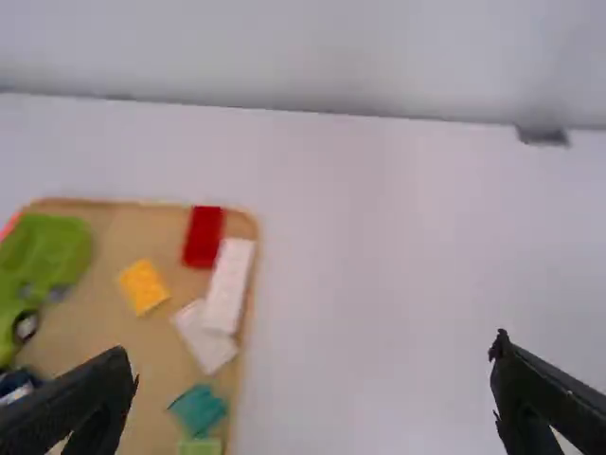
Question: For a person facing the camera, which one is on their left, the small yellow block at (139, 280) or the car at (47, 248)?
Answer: the small yellow block

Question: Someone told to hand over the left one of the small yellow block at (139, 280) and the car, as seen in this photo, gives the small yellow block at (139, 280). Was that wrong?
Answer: yes

